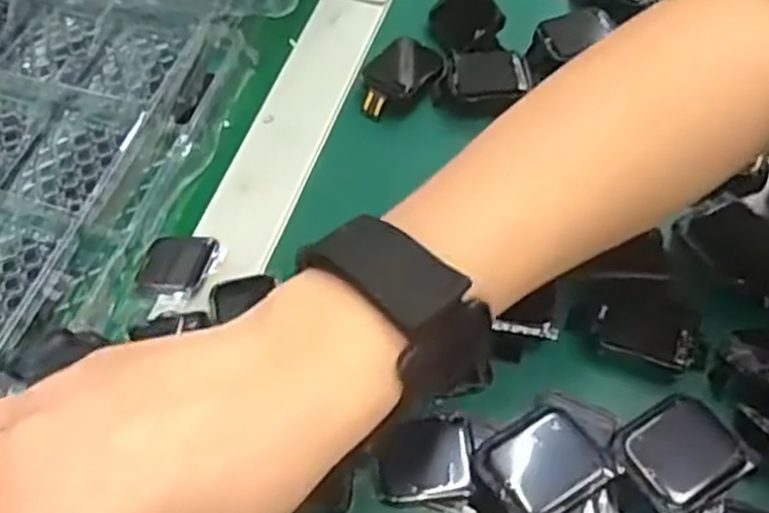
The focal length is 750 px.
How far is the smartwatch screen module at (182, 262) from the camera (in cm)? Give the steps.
Edge pixels: (140, 265), (211, 265)
Actual size: about 3.4 cm
Size in pixels = 211 - 140 = 71 px
Depth = focal length * actual size / size in pixels = 750 * 3.4 / 71 = 35.9 cm
